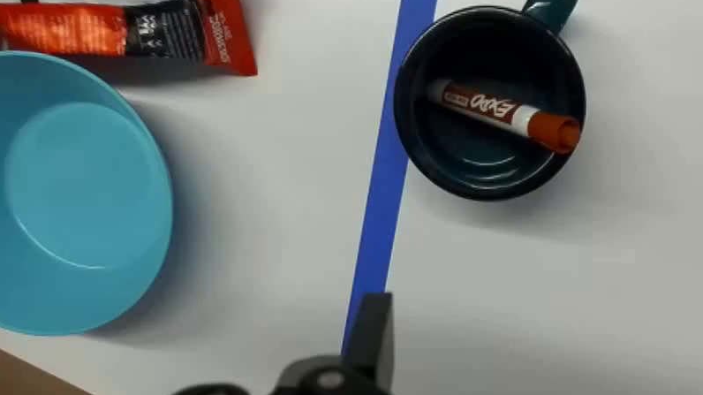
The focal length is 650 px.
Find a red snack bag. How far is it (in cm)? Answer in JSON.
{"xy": [109, 3], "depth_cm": 39.1}
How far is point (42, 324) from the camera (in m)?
0.427
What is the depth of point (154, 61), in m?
0.439
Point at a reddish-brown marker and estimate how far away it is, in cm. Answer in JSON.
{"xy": [489, 109], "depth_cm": 36.7}
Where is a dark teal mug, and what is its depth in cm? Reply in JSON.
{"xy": [438, 158], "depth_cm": 36.7}
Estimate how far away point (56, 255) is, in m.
0.465
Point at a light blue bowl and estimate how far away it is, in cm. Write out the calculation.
Position in the image: (40, 189)
Edge pixels: (29, 334), (37, 53)
Apparent size = sqrt((37 - 29)^2 + (334 - 53)^2) = 281 px
True size: about 18.0 cm
Depth = focal length * true size / apparent size = 650 * 18.0 / 281 = 41.6 cm
